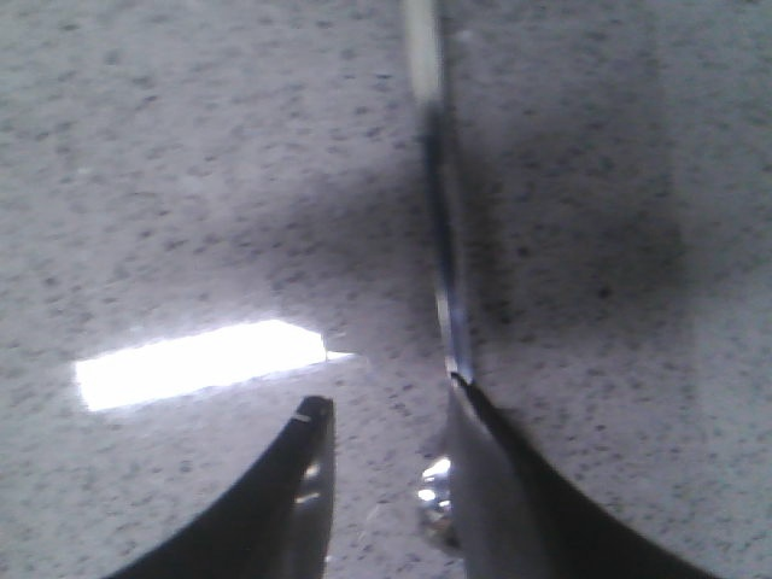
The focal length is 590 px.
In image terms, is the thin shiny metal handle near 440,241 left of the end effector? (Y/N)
N
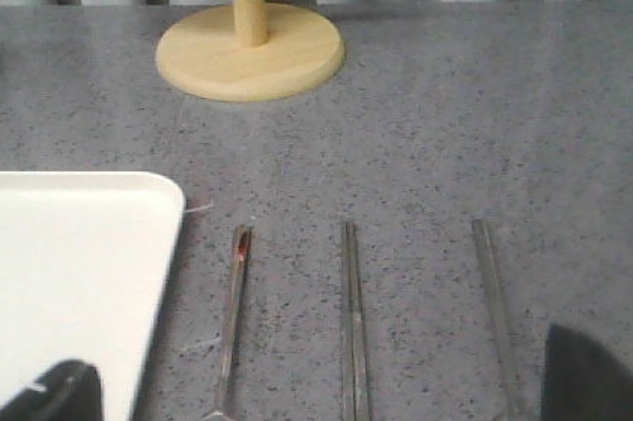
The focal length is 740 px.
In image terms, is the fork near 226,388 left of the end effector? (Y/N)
Y
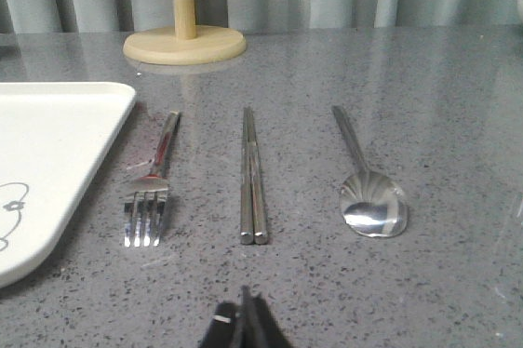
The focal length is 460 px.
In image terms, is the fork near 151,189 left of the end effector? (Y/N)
Y
